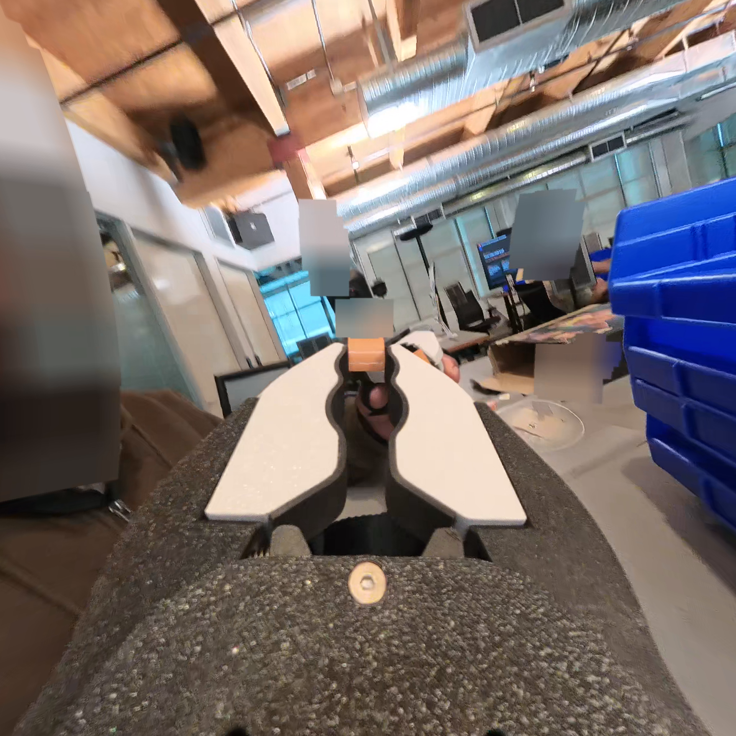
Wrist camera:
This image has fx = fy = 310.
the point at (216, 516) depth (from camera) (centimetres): 6.3
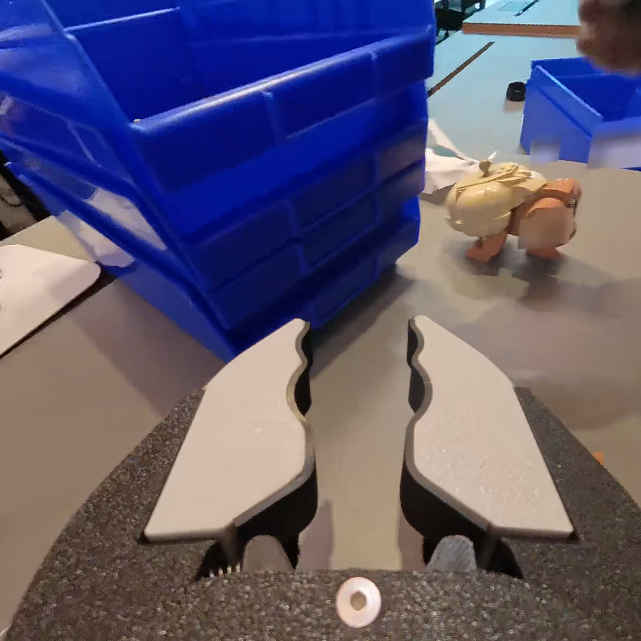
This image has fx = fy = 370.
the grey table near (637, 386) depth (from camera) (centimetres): 23.4
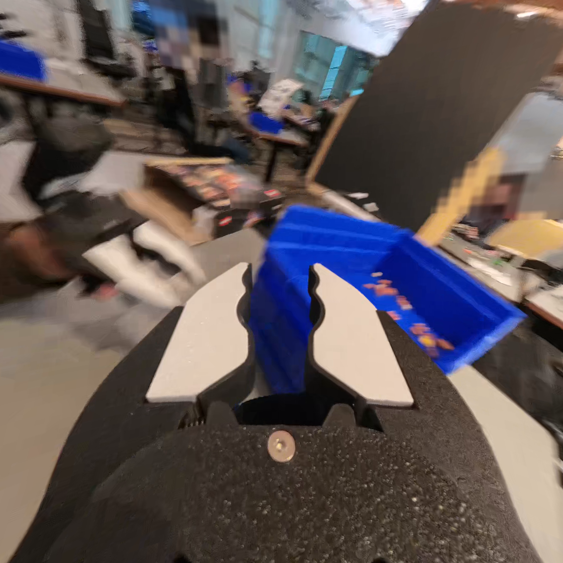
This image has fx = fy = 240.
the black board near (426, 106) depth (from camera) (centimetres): 47.5
